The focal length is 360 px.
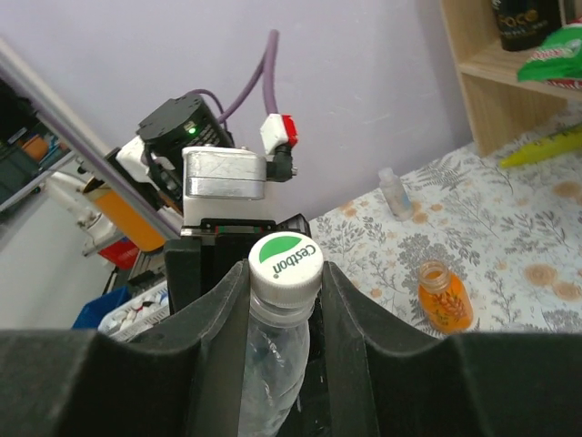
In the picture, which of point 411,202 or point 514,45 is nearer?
point 514,45

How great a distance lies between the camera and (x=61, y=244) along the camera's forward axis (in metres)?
2.661

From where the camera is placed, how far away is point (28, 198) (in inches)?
102.67

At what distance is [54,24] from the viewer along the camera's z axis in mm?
638

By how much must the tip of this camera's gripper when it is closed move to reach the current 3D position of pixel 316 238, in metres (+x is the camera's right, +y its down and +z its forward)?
(0.059, 0.019, 0.683)

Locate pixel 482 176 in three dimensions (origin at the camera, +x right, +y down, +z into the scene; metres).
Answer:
(0.382, -0.093, 0.709)

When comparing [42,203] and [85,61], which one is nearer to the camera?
[85,61]

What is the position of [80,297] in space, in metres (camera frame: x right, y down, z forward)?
(-1.553, 0.550, 2.608)

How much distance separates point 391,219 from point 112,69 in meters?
0.634

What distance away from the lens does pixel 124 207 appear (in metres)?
1.032

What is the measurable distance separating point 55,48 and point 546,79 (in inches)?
31.30

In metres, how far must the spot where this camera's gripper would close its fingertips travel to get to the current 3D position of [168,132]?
0.154

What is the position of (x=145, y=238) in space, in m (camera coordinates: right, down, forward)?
(-0.458, 0.051, 1.115)

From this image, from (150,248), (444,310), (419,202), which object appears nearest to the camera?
(444,310)

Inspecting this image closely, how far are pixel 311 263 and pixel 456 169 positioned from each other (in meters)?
0.722

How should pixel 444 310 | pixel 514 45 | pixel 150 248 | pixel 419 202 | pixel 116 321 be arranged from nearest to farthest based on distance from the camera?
1. pixel 444 310
2. pixel 514 45
3. pixel 419 202
4. pixel 116 321
5. pixel 150 248

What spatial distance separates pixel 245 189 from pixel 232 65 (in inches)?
23.65

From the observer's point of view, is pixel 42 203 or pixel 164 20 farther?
pixel 42 203

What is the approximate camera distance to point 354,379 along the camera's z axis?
0.031m

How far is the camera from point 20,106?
71.0cm

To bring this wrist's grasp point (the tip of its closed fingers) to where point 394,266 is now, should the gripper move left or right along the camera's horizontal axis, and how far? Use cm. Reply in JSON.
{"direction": "right", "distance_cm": 19.2}

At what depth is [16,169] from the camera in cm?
232.8

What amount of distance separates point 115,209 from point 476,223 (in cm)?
93.9

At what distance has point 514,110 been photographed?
703mm

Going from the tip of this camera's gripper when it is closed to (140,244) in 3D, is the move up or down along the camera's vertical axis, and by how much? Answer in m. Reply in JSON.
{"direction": "down", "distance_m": 0.050}

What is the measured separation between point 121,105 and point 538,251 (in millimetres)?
805

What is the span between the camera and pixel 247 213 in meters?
0.227
